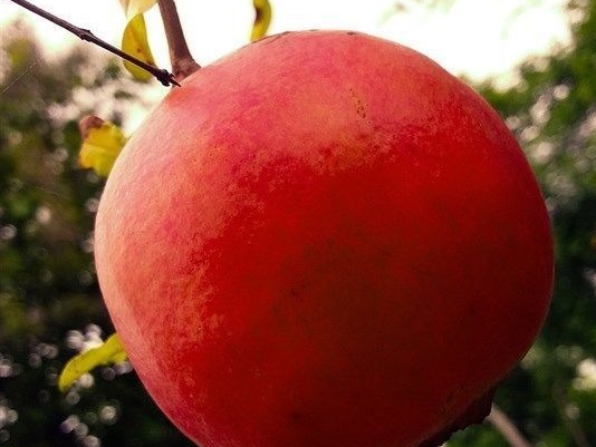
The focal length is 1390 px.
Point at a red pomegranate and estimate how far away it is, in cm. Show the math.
Location: (323, 255)
Edges: (128, 352), (520, 155)
Size in pixels = √((520 - 128)² + (352 - 155)²) = 439 px
True size ≈ 8.7 cm
Depth = focal length · true size / size in pixels = 1390 · 8.7 / 439 = 27.5 cm
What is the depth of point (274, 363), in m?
0.27
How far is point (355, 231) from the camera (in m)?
0.27
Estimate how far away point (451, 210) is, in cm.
27.4
